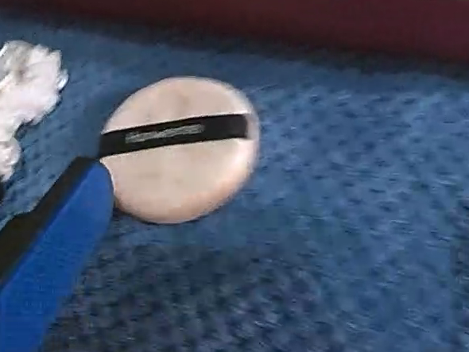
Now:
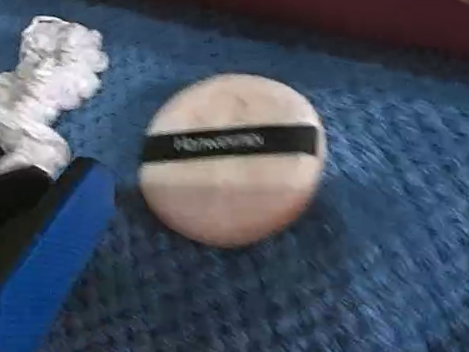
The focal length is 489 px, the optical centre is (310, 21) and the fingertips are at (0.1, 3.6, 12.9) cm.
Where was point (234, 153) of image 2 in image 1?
[178, 142]
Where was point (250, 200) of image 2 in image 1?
[192, 181]
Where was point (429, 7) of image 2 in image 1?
[338, 3]
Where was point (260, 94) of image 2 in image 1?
[200, 91]
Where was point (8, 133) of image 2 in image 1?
out of view
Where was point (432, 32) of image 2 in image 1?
[349, 28]
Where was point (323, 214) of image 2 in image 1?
[257, 189]
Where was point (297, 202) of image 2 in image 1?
[233, 179]
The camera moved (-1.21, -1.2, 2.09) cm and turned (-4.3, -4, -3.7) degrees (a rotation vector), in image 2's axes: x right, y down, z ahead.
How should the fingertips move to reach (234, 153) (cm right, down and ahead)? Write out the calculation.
Match in image 1: (178, 142)
Lens distortion: small
Corrected for the turn = (178, 142) rotated by (4.3, 4, 3.7) degrees = (210, 95)
Shift in y = 95 - 153 = -58 px
Pixels from centre = 95 - 21 = 74 px
Depth = (focal length · move down - pixels from centre · move ahead) / shift = (489 · (-1.2) - 74 · 2.09) / (-58) = (-586.8 - 154.66) / (-58) = -741.46 / (-58) = 12.8 cm
Right of the camera ≈ -2.1 cm
Down from the camera ≈ 3.6 cm
Offset = (right, down, depth) - fingertips = (-2.1, 3.6, 12.8) - (0.1, 3.6, 12.9) = (-2.2, 0.0, -0.1) cm
Is that point where the fingertips would close? maybe
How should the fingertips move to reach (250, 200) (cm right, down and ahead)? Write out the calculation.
Match in image 1: (192, 181)
Lens distortion: significant, but it mostly cancels in the depth
Corrected for the turn = (192, 181) rotated by (4.3, 4, 3.7) degrees = (221, 133)
Shift in y = 133 - 200 = -67 px
Pixels from centre = 133 - 21 = 112 px
Depth = (focal length · move down - pixels from centre · move ahead) / shift = (489 · (-1.2) - 112 · 2.09) / (-67) = (-586.8 - 234.08) / (-67) = -820.88 / (-67) = 12.3 cm
Right of the camera ≈ -1.6 cm
Down from the camera ≈ 4.7 cm
Offset = (right, down, depth) - fingertips = (-1.6, 4.7, 12.3) - (0.1, 3.6, 12.9) = (-1.7, 1.1, -0.6) cm
Is that point where the fingertips would close? yes
